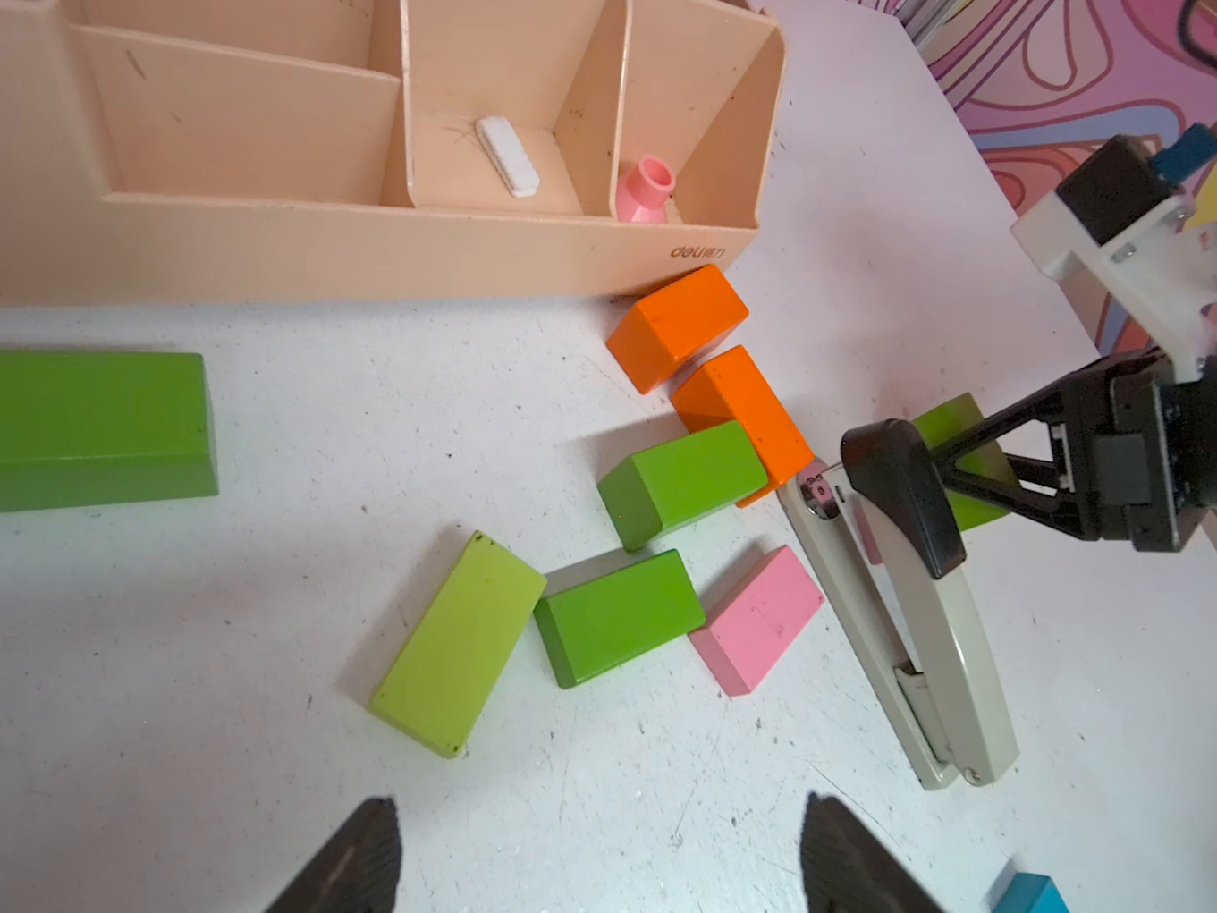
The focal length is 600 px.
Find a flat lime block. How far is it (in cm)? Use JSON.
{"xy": [457, 642], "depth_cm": 18.4}
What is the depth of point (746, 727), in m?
0.235
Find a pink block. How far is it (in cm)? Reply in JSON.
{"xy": [758, 619], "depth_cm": 23.7}
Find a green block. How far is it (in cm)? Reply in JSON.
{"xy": [615, 615], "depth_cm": 21.1}
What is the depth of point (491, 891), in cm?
17.7
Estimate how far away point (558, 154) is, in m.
0.256
